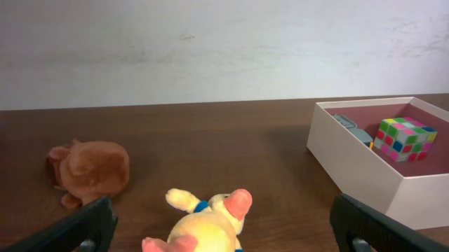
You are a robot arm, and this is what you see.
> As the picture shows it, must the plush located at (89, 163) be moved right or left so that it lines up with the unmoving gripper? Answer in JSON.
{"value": "right"}
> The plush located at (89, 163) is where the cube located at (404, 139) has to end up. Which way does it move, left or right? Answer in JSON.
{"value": "left"}
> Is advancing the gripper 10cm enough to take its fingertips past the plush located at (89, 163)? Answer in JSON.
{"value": false}
